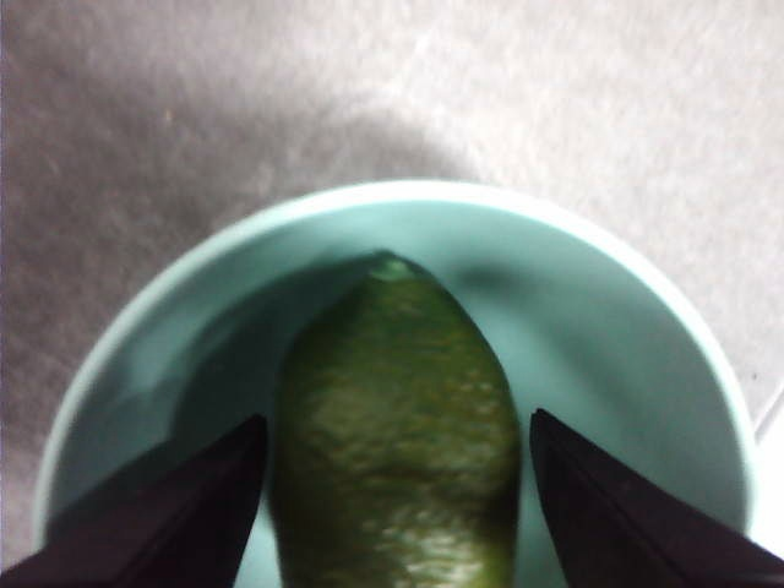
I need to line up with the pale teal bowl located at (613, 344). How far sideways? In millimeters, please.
Right: 43 mm.

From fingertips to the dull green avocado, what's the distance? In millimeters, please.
Approx. 29 mm.

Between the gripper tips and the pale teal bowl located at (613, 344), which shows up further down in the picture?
The gripper tips.

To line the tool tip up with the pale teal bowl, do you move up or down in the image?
Up.

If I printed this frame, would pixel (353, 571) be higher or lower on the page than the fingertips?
Lower.

